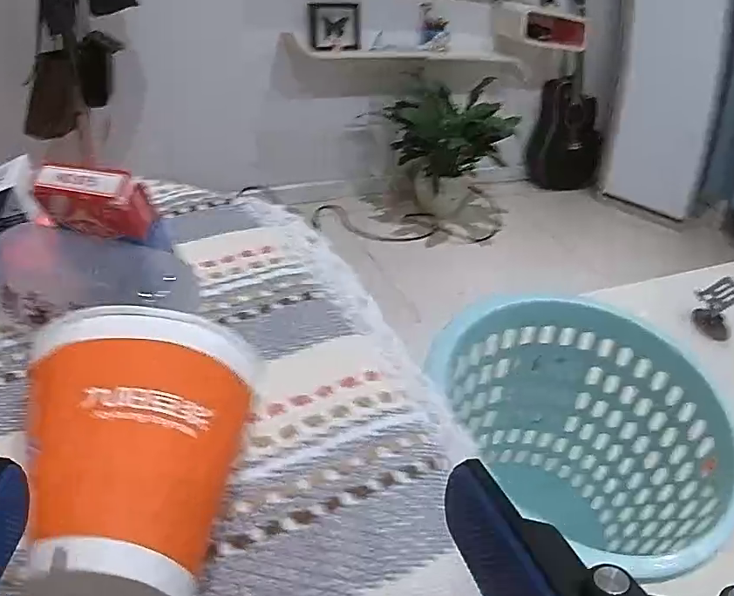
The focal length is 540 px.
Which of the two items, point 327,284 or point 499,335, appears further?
point 499,335

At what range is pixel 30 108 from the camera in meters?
1.153

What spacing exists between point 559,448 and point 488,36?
6.221 feet

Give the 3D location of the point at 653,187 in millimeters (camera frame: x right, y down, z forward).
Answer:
(1351, -505, 2201)

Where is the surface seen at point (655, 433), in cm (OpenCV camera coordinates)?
(27.1, 11.6, 43.2)

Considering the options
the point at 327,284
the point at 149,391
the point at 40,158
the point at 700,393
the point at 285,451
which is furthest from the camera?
the point at 40,158

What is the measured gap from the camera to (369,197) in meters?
2.068

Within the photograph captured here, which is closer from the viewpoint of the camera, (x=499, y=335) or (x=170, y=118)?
(x=499, y=335)

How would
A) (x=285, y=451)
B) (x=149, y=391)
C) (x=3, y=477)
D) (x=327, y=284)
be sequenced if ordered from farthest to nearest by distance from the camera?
1. (x=327, y=284)
2. (x=285, y=451)
3. (x=149, y=391)
4. (x=3, y=477)

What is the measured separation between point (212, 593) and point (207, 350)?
3.42 inches

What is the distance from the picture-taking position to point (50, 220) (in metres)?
0.223

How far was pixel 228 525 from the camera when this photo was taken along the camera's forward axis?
0.592 feet

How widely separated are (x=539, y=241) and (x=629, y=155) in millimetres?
767

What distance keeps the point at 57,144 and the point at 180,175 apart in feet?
1.475

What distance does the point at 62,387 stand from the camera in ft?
0.516

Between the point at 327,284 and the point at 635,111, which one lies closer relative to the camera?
the point at 327,284

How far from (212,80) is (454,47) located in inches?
36.62

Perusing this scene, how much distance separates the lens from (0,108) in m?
1.352

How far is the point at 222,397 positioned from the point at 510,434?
1.303ft

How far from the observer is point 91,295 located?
0.209 metres

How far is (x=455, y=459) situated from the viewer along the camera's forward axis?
0.787 feet

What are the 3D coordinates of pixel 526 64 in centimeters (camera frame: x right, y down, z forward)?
(72.1, -98.1, 207.9)

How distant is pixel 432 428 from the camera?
246 millimetres
